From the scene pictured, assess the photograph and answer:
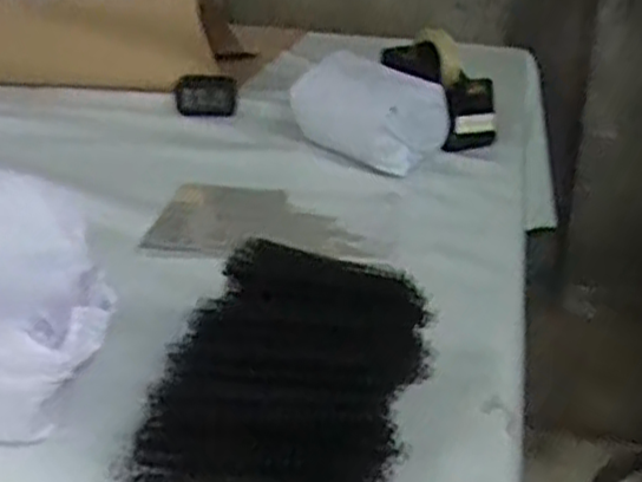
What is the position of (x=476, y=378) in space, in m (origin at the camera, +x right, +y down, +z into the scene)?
(0.122, 0.108, 0.659)

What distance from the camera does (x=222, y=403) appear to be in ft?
1.89

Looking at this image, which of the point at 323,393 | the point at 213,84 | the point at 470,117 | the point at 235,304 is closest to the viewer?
the point at 323,393

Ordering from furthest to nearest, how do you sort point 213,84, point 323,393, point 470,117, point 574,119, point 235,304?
point 574,119 → point 213,84 → point 470,117 → point 235,304 → point 323,393

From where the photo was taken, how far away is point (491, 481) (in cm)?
56.8

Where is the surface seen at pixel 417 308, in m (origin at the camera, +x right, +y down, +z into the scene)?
(0.076, 0.054, 0.666)

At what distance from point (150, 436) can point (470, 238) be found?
1.626 feet

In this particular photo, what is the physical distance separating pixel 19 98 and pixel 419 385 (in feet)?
3.29

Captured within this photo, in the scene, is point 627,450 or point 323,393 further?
point 627,450

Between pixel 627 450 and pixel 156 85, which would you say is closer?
pixel 156 85

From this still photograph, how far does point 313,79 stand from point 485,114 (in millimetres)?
234

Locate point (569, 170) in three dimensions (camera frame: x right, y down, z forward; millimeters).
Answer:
(510, -144, 1720)

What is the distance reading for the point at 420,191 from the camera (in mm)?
1030

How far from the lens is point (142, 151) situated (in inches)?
52.61

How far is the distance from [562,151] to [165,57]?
86.4cm

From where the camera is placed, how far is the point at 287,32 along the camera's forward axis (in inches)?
70.57

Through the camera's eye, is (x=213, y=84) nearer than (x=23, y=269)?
No

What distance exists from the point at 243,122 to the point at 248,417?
770mm

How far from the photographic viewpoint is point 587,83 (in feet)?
6.05

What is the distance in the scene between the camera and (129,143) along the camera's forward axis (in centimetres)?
134.6

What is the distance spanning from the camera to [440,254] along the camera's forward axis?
36.66 inches

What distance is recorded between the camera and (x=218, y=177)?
1.27 metres

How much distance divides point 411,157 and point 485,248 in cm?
20.8
